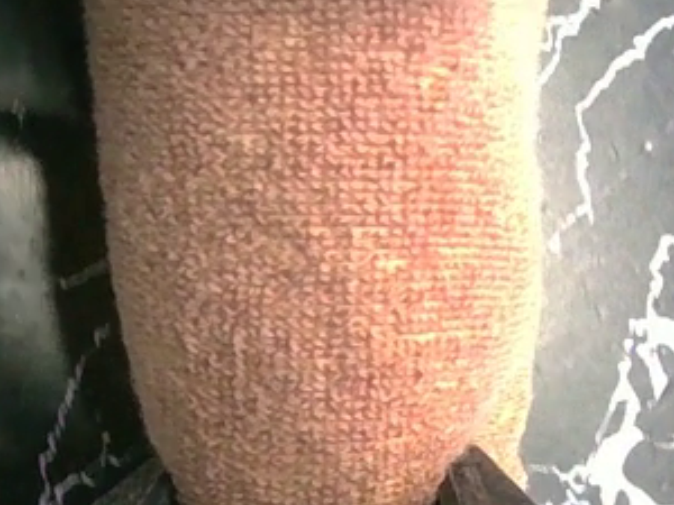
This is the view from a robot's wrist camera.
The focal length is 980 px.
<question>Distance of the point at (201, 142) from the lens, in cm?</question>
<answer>10.6</answer>
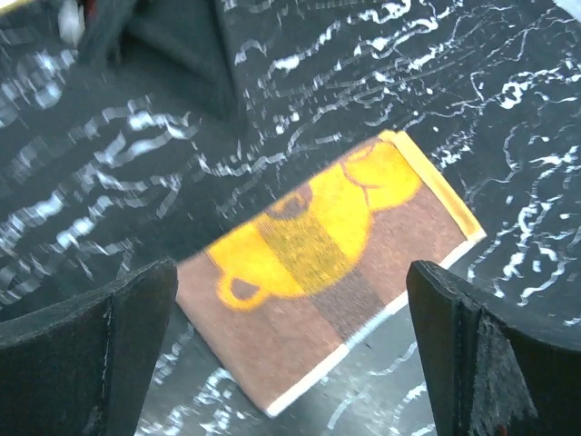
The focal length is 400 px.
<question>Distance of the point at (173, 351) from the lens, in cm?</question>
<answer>30.6</answer>
